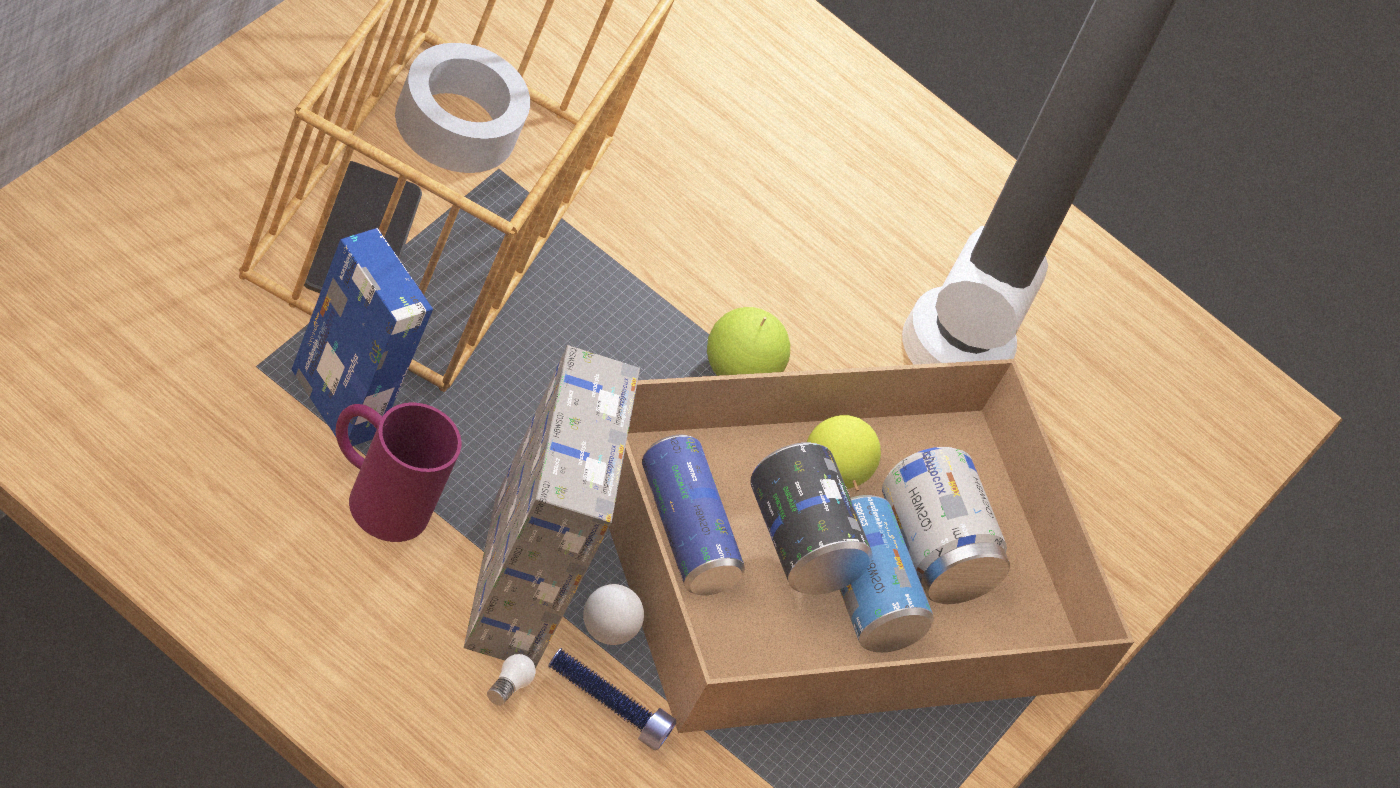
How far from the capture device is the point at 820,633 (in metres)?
2.93

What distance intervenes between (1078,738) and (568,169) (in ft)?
3.55

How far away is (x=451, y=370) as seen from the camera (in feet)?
9.66

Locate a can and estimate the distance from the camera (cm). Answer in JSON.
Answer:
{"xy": [886, 585], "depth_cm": 290.5}

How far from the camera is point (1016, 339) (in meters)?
3.18

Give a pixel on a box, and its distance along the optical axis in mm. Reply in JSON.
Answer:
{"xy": [361, 333], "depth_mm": 2814}

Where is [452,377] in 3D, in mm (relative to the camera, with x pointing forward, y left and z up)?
(2965, 211, 14)

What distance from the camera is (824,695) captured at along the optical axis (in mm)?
2852

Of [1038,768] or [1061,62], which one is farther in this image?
[1061,62]

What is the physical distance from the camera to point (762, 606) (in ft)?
9.62

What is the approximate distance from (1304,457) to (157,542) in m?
1.10

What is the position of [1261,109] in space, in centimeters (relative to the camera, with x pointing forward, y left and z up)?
(450.8, -72.7, 36.8)

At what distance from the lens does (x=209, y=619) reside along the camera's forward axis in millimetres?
2751

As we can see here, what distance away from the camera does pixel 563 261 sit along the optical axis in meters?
3.10

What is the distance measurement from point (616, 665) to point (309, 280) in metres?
0.44

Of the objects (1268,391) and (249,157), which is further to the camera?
(1268,391)

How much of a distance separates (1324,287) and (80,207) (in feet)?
6.23

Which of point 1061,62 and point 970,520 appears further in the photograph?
point 1061,62

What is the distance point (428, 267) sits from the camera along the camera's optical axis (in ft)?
9.42
